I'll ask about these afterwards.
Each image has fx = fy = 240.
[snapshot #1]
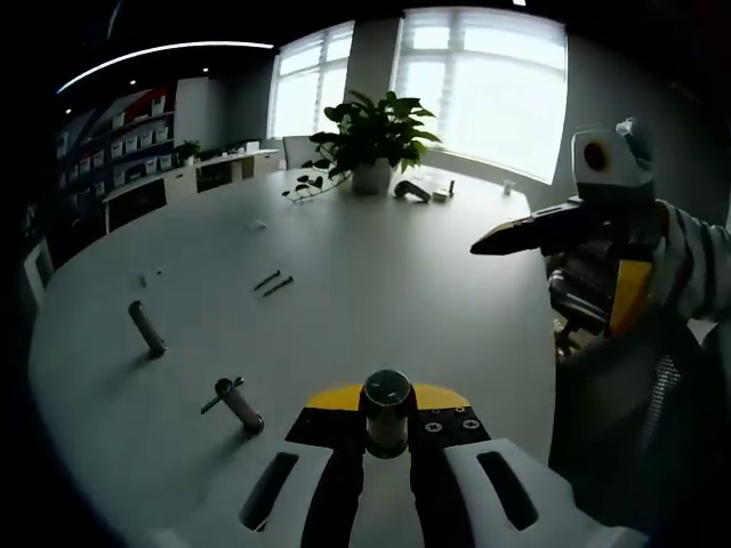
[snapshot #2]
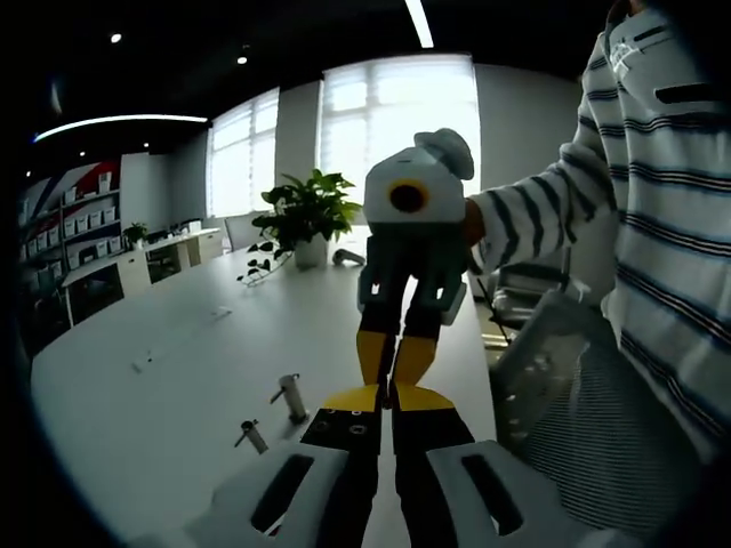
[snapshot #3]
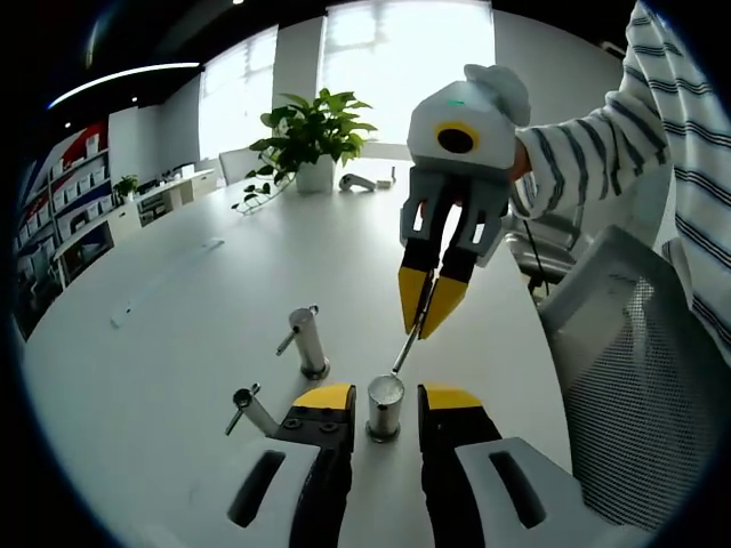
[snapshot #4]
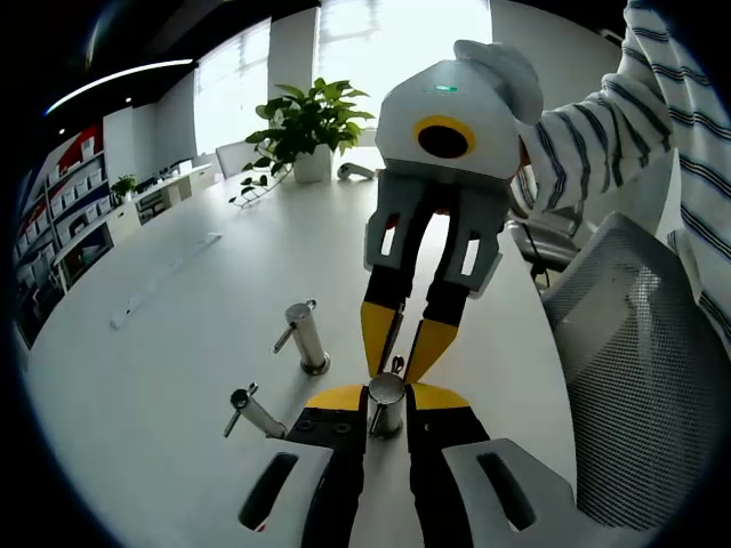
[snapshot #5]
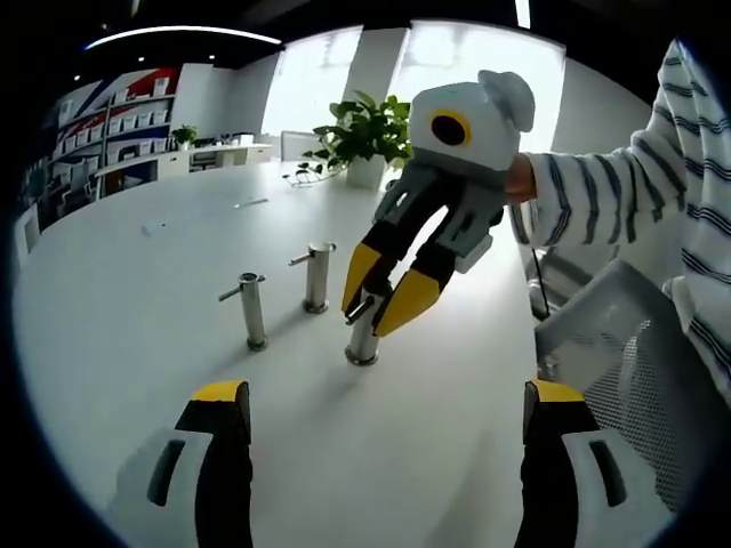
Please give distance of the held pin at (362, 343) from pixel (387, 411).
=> 0.055 meters
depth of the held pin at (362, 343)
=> 0.176 meters
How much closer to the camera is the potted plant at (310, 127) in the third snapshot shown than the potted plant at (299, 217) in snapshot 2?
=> 0.169 meters
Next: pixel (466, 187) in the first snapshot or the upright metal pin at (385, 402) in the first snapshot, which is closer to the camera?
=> the upright metal pin at (385, 402) in the first snapshot
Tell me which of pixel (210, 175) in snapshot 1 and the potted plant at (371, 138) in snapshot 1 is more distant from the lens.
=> pixel (210, 175) in snapshot 1
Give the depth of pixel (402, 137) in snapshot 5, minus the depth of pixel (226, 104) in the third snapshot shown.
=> -1.543 meters
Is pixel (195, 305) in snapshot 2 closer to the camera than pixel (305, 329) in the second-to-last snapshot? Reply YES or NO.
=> NO
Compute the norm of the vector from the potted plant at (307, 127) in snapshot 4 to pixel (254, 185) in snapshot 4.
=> 0.244 meters
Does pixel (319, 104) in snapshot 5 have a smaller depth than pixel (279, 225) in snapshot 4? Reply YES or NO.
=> NO
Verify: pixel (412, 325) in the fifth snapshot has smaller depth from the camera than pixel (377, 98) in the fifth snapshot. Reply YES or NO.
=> YES
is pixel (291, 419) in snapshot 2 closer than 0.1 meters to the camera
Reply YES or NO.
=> NO
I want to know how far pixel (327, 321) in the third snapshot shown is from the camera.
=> 0.257 meters
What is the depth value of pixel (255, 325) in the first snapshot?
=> 0.244 meters
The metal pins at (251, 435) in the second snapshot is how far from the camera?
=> 0.164 meters
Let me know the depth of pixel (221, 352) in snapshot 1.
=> 0.204 meters
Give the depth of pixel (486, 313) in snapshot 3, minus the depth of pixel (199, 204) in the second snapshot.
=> -3.023 meters
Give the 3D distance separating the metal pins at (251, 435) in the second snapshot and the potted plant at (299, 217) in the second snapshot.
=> 0.730 meters
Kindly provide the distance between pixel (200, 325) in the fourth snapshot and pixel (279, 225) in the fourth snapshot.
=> 0.275 meters
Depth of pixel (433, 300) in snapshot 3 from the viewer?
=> 0.160 meters
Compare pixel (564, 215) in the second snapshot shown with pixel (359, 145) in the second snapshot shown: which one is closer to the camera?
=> pixel (564, 215) in the second snapshot shown
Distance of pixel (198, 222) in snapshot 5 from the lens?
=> 0.332 meters
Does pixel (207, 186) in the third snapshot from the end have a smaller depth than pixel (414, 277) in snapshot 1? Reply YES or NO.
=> NO
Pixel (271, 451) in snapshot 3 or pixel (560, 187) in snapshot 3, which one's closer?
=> pixel (271, 451) in snapshot 3
